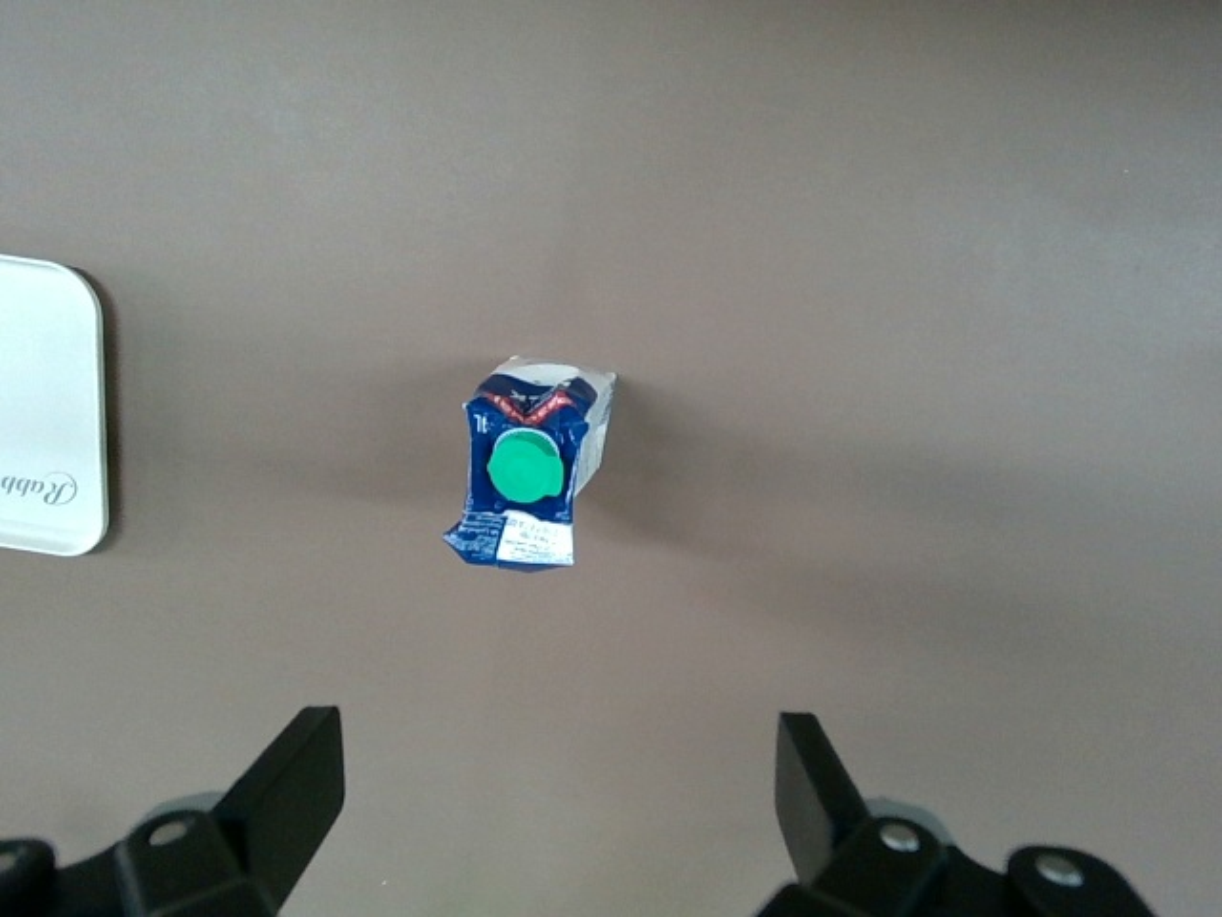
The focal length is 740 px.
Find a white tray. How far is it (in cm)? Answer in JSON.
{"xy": [52, 402], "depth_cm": 53.6}
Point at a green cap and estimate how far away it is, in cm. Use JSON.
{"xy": [524, 467], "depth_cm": 31.9}
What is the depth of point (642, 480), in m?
0.53
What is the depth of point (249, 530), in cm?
55.8
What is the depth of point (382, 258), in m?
0.51
